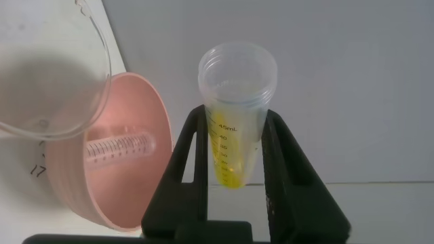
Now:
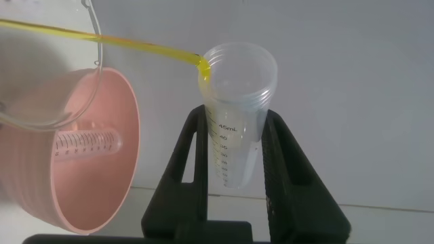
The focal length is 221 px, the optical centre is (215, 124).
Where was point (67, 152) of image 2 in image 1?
[104, 158]
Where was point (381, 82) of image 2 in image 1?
out of view
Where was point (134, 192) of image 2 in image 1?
hidden
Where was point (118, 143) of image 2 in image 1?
[152, 144]
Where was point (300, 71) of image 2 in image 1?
[331, 41]
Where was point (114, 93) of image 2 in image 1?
[140, 97]
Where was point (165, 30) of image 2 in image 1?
[180, 27]
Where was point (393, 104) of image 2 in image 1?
out of view
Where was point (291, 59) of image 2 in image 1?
[318, 30]
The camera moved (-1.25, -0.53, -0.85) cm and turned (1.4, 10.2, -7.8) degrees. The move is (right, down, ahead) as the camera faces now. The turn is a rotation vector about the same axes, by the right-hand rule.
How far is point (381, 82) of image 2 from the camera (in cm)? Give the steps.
In image 1: out of view, so can't triangulate
Depth by eye ≈ 29.6 cm
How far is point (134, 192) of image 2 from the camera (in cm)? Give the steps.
In image 1: hidden, so can't triangulate
Depth by eye ≈ 41.1 cm
